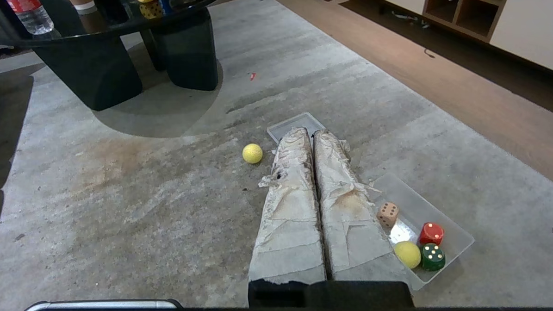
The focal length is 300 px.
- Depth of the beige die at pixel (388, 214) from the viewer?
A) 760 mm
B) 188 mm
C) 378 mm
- A
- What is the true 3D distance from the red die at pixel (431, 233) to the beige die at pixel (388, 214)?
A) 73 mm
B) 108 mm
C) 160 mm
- B
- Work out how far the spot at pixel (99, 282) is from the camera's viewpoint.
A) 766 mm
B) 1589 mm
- A
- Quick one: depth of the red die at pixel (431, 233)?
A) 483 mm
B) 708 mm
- B
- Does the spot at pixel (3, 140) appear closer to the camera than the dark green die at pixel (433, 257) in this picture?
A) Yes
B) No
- B
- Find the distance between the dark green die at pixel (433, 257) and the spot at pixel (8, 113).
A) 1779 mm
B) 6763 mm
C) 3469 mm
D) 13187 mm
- A
